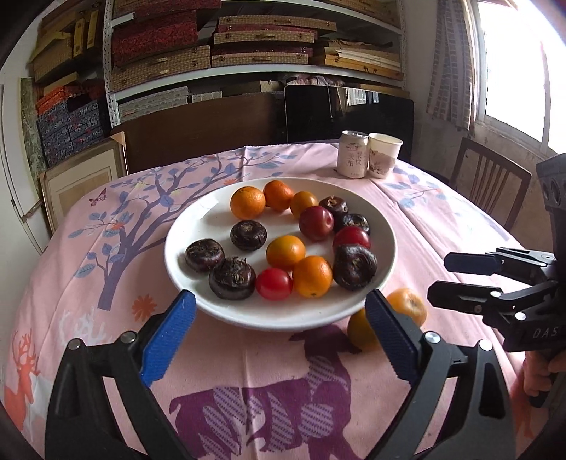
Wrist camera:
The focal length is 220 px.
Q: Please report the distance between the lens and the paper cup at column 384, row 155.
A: Roughly 378 mm.
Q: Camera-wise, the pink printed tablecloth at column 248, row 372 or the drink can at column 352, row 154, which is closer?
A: The pink printed tablecloth is nearer the lens.
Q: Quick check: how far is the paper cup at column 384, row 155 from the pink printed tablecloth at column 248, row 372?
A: They're about 421 mm apart.
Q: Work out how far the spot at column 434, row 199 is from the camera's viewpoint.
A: That's 334 mm.
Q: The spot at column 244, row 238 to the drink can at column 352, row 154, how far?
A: Straight line: 283 mm.
